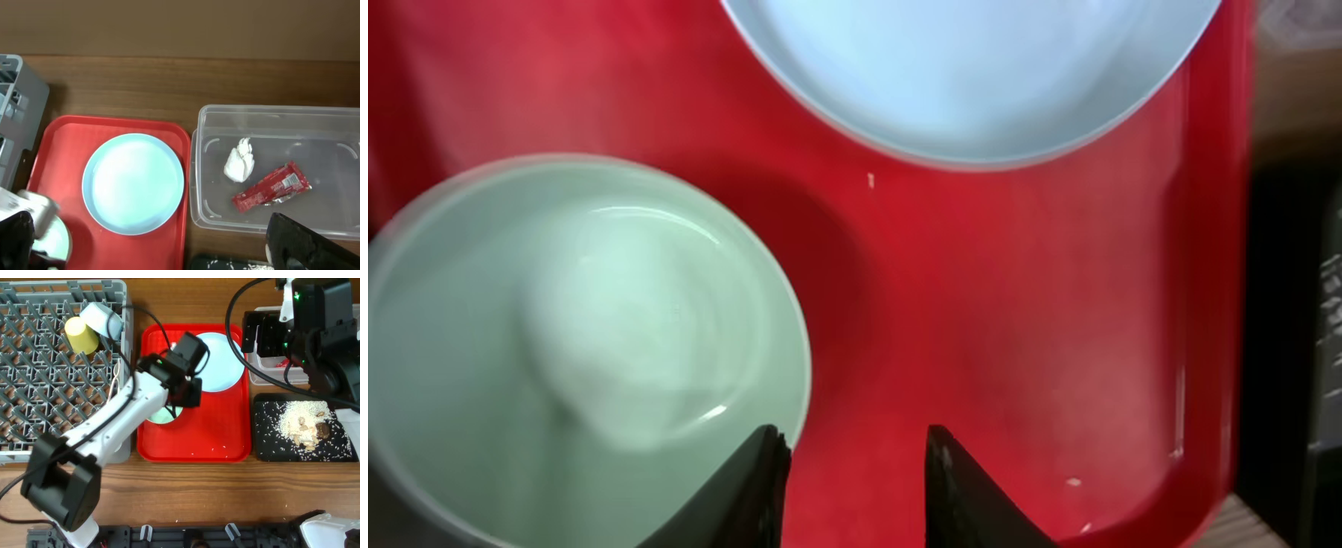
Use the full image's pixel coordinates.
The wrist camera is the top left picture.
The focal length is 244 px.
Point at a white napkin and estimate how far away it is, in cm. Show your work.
Pixel: (240, 160)
Edge pixels: (233, 181), (248, 143)
Size in the image = sqrt((248 - 233)^2 + (181 - 143)^2) = 41 px
True size: about 7.5 cm
Depth = focal length * true size / size in the image = 244 * 7.5 / 41 = 44.6 cm
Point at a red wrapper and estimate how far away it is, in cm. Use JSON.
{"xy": [271, 188], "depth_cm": 41.2}
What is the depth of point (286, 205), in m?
0.414
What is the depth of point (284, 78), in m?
0.519
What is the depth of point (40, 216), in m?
0.248
